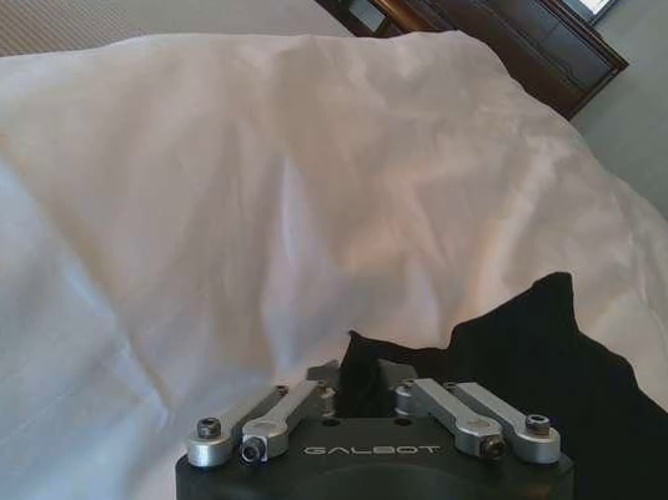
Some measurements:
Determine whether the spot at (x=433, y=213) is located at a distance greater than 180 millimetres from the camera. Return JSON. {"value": true}
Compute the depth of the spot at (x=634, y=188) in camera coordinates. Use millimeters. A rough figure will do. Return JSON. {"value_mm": 3105}
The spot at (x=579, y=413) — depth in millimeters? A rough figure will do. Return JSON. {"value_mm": 267}
